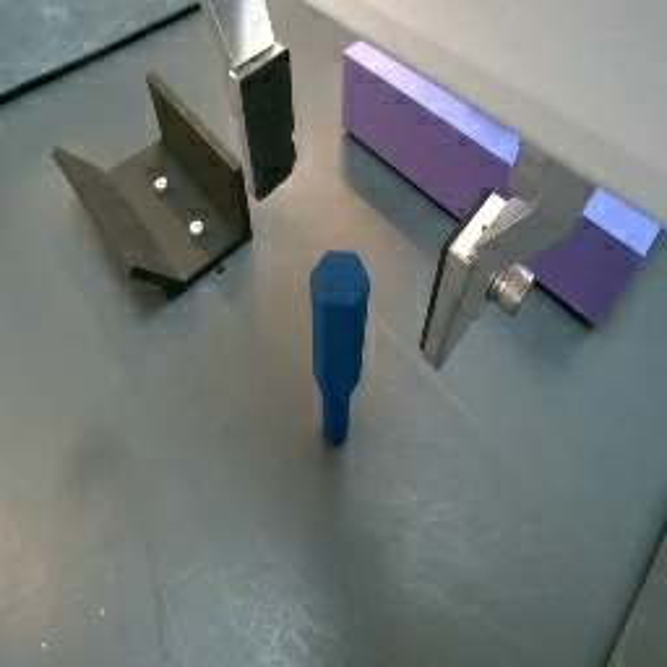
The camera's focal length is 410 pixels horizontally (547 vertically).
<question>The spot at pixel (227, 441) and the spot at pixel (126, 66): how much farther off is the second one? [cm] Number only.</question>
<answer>18.0</answer>
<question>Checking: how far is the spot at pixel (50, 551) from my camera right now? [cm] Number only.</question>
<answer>20.5</answer>
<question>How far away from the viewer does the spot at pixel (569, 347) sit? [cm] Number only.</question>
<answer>25.8</answer>
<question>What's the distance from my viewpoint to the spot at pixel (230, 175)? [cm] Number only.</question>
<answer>26.8</answer>
